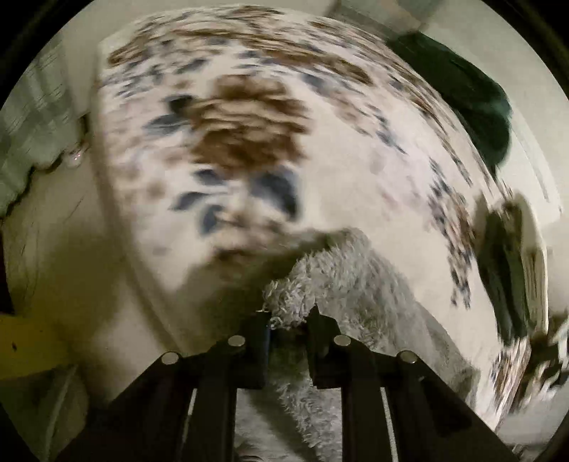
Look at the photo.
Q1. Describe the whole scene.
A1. A dark gripper reaches over a crumpled piece of grey, fuzzy fabric. The fabric lies partly on a pale surface covered in a brown and blue floral pattern. Other dark items sit near the right edge, and the corners are darkened by the round lens view.

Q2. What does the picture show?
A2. A dark gripper is at a bunched-up grey cloth on a floral-patterned surface.

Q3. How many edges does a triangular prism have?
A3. A triangular prism has nine edges.

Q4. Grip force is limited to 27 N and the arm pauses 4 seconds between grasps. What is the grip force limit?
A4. 27 N

Q5. Is the camera more than 30 cm away from the floral blanket at x=231, y=142? (yes/no)
A5. No

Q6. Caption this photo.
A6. Gripper over grey fabric on floral bedding

